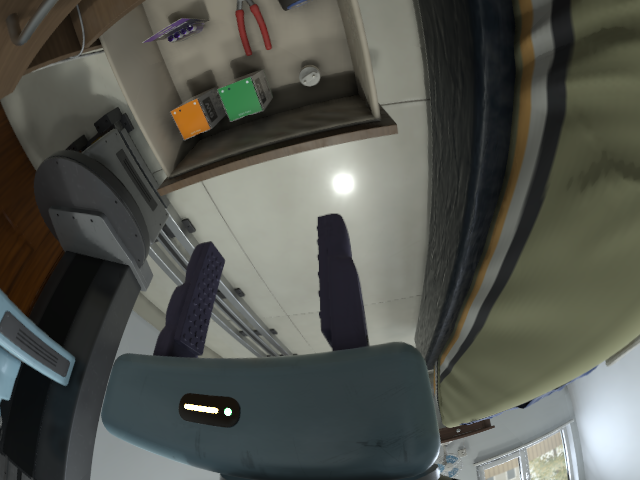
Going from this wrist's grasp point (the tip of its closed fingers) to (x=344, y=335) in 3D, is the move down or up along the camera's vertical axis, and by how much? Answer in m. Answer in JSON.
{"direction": "down", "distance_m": 0.032}

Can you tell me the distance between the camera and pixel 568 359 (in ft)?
0.732

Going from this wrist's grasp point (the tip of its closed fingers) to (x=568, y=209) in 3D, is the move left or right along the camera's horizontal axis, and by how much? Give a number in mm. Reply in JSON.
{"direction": "right", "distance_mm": 312}

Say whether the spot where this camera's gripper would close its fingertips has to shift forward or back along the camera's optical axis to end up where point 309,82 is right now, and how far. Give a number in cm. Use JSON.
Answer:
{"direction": "forward", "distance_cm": 30.3}

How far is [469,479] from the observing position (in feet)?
4.494

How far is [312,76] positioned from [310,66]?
4.1cm

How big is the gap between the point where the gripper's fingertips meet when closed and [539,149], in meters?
0.359

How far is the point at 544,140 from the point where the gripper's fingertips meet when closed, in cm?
35.2

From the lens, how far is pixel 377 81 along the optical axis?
522 millimetres

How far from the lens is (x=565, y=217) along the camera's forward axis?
0.221 m

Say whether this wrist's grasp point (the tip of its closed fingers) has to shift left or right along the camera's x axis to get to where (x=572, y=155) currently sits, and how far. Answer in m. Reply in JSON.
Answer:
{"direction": "right", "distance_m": 0.301}

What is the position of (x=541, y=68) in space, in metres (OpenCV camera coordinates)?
(0.283, -0.219, 0.187)

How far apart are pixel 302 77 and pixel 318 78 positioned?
0.101 feet

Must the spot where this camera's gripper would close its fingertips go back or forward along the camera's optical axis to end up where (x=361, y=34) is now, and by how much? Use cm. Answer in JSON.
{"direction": "forward", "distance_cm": 14.9}

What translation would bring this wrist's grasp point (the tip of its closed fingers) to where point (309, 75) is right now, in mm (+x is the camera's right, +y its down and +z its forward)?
(-19, -291, 278)

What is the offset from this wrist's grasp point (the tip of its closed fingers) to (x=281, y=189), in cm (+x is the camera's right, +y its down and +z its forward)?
(-11.4, -14.4, 62.4)

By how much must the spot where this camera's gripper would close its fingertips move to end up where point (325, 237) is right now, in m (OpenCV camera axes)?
(0.002, 0.004, -0.016)

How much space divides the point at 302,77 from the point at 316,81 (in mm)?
28

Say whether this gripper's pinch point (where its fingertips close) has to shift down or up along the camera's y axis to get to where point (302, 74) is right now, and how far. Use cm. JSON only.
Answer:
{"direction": "up", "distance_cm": 30.4}

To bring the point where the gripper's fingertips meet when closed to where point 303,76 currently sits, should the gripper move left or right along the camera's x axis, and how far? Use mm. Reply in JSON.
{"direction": "left", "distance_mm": 31}
